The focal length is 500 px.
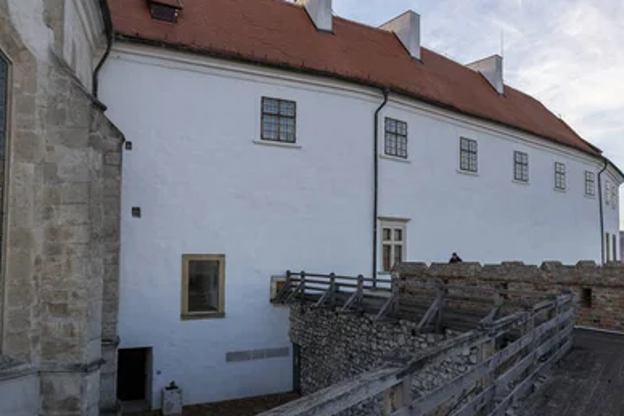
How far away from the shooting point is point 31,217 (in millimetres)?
8032

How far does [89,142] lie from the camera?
28.5 ft

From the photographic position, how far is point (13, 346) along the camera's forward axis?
25.1ft

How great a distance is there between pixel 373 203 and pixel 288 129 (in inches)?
138

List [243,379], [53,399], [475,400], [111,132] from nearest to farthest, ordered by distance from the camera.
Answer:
[475,400], [53,399], [111,132], [243,379]

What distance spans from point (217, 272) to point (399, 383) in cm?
1092

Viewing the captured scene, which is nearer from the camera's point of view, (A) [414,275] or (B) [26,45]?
(B) [26,45]

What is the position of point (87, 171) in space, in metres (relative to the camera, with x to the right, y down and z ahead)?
(-3.61, -0.58, 8.36)

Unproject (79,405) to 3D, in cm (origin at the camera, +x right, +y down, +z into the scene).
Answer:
(-358, 308, 776)

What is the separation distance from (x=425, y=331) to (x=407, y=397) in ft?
20.4

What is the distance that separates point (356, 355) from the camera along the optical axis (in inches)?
447

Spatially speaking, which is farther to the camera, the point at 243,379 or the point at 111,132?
the point at 243,379

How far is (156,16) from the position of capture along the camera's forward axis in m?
14.3

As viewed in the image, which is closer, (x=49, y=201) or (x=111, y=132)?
(x=49, y=201)

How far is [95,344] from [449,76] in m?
17.6

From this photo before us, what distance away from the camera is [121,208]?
12.5 meters

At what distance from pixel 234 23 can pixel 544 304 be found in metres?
12.6

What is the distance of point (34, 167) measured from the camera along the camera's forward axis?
813 centimetres

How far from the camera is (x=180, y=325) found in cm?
1292

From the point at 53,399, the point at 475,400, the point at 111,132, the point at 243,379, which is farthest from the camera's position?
the point at 243,379

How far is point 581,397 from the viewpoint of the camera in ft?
17.6

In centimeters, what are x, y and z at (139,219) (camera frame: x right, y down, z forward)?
(-426, 31, 1265)

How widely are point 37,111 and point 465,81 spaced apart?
17975mm
